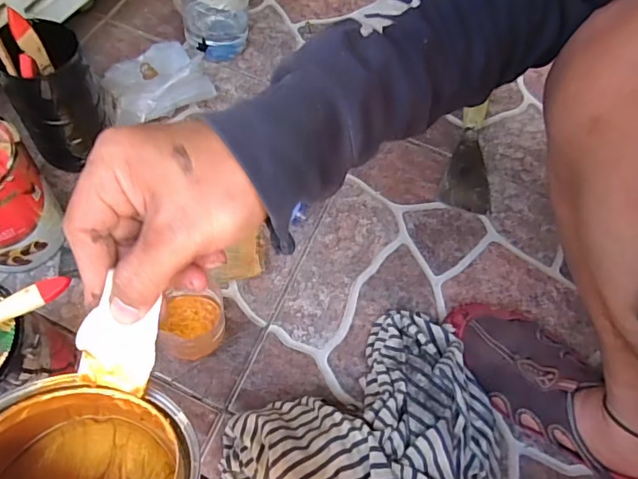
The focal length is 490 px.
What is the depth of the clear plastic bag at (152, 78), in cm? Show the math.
Edge pixels: (106, 103), (203, 65)
True size ≈ 13.0 cm
Size in pixels = sqrt((203 - 106)^2 + (103 - 65)^2) = 104 px
Depth = focal length * true size / size in pixels = 490 * 13.0 / 104 = 61.2 cm
